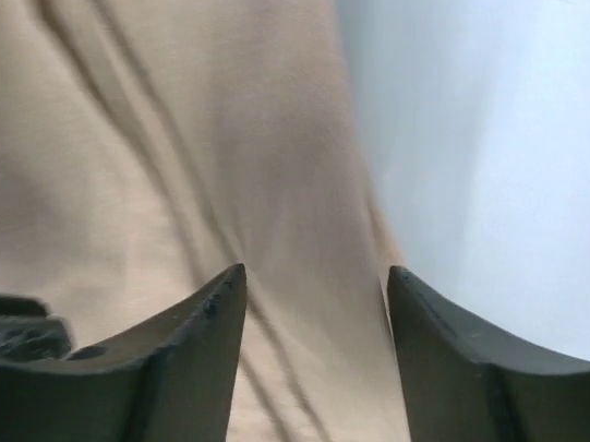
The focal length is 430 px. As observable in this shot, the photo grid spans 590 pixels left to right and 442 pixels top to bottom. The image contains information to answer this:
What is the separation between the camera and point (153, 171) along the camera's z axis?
0.515 ft

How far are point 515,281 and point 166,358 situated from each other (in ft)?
0.518

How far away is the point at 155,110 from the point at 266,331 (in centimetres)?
9.2

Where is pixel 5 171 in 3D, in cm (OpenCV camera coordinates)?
(-10.1, -1.7, 15.4)

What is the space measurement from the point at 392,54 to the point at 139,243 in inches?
4.68

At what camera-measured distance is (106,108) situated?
0.152 m

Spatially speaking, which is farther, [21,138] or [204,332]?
[21,138]

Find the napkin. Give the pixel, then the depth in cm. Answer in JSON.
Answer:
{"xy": [184, 126], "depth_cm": 15.2}

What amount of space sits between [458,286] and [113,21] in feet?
0.541

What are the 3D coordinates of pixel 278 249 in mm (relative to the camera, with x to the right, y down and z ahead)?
(-6, 11, 162)

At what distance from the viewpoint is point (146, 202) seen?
15.9 cm

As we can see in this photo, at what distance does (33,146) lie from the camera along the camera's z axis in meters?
0.152

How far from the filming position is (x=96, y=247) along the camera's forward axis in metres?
0.163

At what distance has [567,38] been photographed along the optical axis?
0.514 ft

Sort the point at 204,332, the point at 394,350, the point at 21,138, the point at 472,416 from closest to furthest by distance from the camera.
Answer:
1. the point at 472,416
2. the point at 204,332
3. the point at 21,138
4. the point at 394,350

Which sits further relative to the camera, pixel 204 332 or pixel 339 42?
pixel 339 42

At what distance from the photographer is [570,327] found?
0.607 ft

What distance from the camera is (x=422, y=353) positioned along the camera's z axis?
10.0cm
